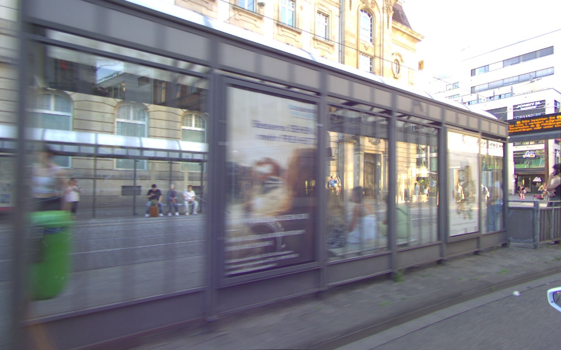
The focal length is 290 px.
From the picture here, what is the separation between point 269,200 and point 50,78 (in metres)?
2.73

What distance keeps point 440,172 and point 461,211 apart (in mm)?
957

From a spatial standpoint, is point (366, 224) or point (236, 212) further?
point (366, 224)

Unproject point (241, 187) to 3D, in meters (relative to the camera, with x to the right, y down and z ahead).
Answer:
(-0.40, 0.09, 2.77)

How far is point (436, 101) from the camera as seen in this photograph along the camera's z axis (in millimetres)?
4610

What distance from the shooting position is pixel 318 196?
3.25m

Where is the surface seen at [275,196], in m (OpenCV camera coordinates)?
(-0.07, 0.20, 3.00)

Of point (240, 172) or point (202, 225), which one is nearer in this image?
point (240, 172)

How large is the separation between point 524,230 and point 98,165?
16.6 meters

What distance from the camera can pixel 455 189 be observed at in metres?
5.03

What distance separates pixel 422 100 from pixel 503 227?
376 centimetres

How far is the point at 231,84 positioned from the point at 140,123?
50.7 ft

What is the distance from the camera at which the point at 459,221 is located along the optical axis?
5036 mm

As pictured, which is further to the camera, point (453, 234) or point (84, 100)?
point (453, 234)

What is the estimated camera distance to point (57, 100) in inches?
548

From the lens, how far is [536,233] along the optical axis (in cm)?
613

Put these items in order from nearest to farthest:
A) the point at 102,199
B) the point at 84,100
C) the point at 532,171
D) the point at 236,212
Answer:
the point at 84,100 → the point at 236,212 → the point at 102,199 → the point at 532,171

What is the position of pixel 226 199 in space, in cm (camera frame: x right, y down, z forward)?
(-52, 19, 266)

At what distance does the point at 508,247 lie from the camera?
591cm

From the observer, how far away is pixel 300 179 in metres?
3.16

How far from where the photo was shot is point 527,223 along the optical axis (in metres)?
6.06

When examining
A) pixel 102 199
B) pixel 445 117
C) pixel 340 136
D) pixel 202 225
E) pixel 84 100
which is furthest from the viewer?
pixel 102 199

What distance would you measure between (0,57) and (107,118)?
14.9 metres
